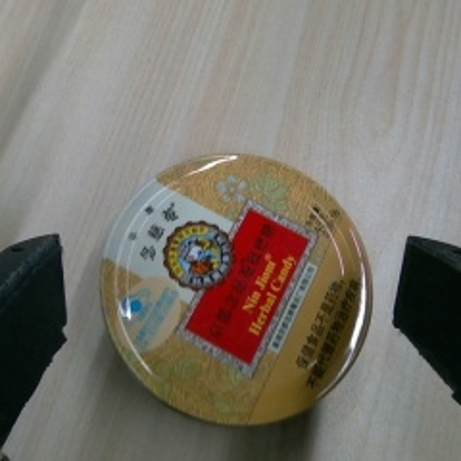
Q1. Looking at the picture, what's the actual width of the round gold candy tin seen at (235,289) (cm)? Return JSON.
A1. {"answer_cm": 6.8}

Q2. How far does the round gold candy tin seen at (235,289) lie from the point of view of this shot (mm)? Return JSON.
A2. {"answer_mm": 105}

